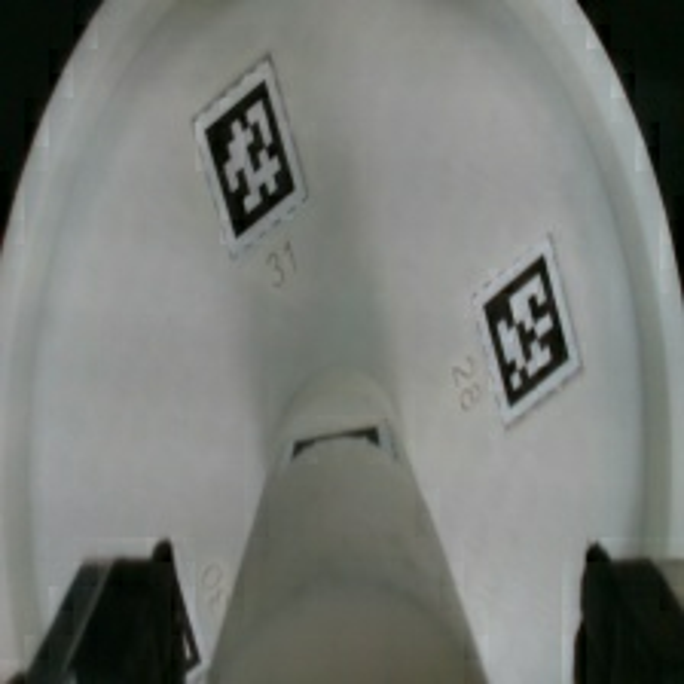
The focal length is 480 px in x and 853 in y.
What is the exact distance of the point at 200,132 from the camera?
0.142 m

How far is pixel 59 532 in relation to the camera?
5.78 inches

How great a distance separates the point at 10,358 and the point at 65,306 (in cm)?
1.6

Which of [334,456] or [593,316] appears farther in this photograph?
[593,316]

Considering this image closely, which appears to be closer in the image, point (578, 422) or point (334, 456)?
point (334, 456)

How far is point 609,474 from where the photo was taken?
0.151m

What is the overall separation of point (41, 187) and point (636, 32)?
0.572 ft

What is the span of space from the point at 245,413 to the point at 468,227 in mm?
75

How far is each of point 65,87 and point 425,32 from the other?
0.333ft

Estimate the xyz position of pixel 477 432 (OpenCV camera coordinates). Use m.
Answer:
(0.041, 0.017, 0.150)

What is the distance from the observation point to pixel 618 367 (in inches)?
5.87

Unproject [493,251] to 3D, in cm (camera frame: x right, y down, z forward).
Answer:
(4.4, -1.4, 14.6)

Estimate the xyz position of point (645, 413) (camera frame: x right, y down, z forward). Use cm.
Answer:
(9.1, 1.3, 14.8)

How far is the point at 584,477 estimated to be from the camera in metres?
0.151

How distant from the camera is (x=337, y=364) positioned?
0.147 m

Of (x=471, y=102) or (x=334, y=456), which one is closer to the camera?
(x=334, y=456)

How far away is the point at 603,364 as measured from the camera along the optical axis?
0.489ft

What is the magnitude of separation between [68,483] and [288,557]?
0.110 metres

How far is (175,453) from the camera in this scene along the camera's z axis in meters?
0.147

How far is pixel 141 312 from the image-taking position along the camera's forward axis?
0.144 meters

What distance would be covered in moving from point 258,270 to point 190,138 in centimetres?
2.9
